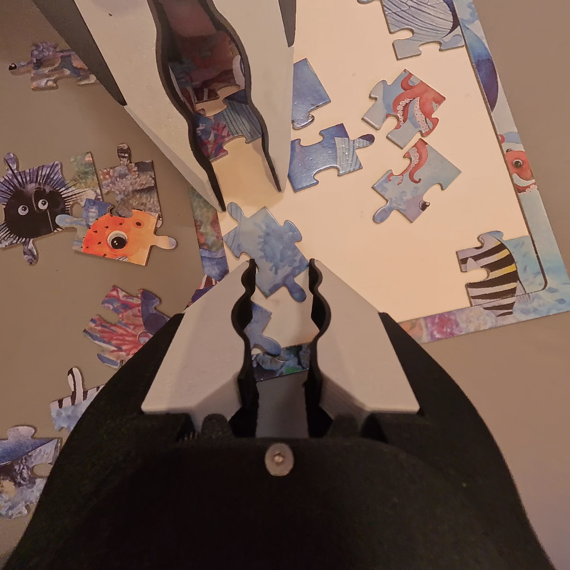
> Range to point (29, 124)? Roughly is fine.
17 centimeters
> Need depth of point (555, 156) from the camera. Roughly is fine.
16 centimeters
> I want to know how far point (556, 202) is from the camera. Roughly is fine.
16 centimeters
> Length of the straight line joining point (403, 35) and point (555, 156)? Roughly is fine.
13 centimeters
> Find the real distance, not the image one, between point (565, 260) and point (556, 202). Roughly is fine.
4 centimeters
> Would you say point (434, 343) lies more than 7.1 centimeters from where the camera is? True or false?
true
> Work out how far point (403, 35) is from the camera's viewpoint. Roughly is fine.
17 centimeters
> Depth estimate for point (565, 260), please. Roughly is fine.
16 centimeters
